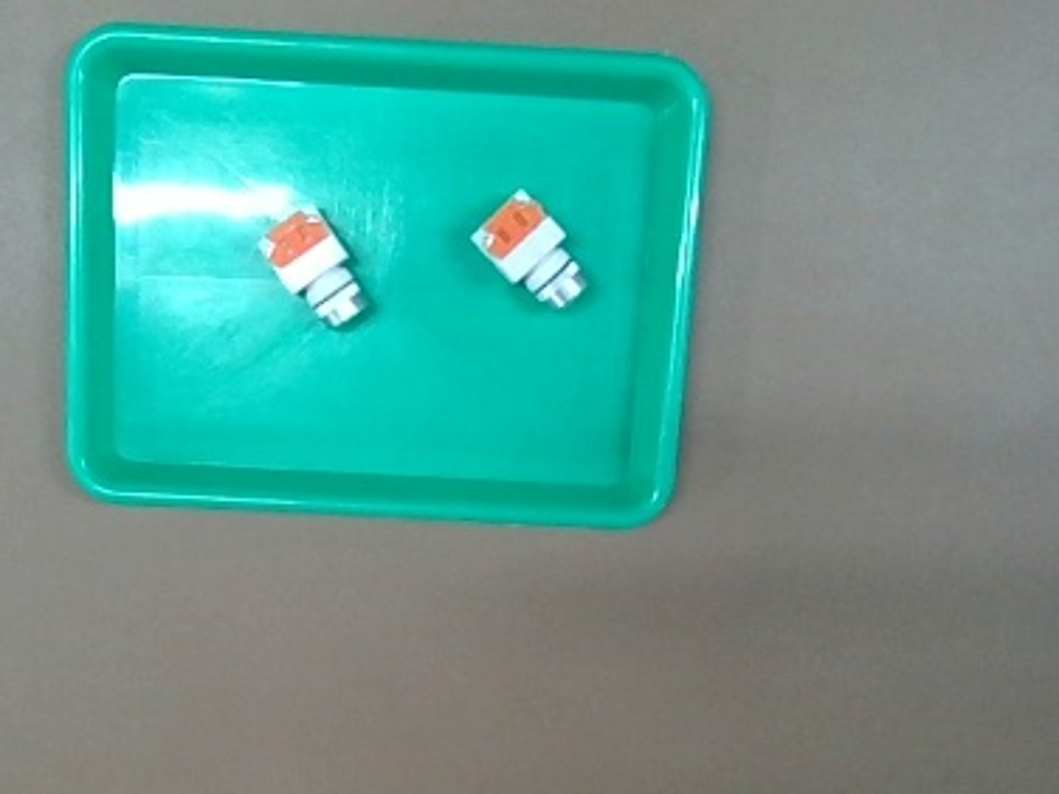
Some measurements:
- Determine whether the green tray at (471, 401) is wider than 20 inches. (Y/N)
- N
